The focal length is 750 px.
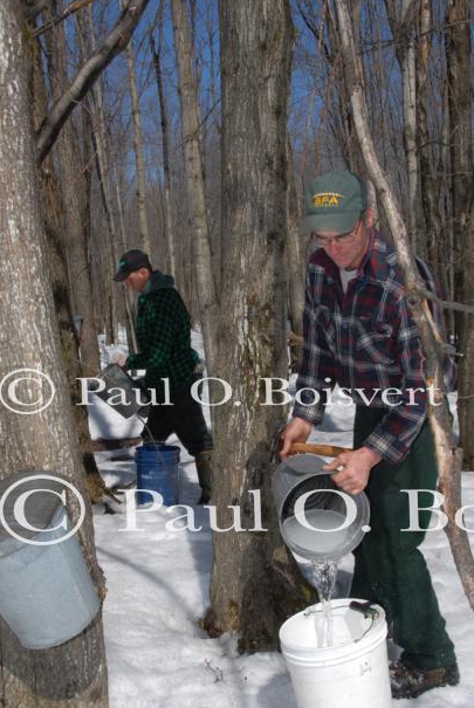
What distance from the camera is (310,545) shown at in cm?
261

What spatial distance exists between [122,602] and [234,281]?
1552mm

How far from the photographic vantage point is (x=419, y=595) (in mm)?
2673

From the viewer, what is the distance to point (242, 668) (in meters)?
2.94

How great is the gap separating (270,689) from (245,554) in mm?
558

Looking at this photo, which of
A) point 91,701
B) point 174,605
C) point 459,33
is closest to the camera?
point 91,701

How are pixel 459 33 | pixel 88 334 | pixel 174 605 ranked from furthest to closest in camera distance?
1. pixel 88 334
2. pixel 459 33
3. pixel 174 605

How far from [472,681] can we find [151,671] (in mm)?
1213

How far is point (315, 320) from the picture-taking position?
112 inches

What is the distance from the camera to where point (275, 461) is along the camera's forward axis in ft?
10.2

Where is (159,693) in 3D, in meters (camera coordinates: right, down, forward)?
(-0.29, 1.27, 2.79)

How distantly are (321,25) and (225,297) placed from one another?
1299 mm

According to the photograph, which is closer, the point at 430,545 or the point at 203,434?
the point at 430,545

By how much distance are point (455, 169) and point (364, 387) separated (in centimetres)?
504

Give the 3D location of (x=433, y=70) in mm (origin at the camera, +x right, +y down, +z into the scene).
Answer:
(3062, -4408, 11850)

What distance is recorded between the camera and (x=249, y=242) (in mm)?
3032

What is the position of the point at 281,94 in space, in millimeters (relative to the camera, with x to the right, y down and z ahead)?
(178, -1038, 3045)

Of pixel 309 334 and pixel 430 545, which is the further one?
pixel 430 545

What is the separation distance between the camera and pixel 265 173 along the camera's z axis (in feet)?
9.90

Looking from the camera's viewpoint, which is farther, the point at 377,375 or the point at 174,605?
the point at 174,605

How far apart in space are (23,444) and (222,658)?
4.51 feet

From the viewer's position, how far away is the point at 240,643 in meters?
3.13

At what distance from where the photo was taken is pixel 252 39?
9.78 feet
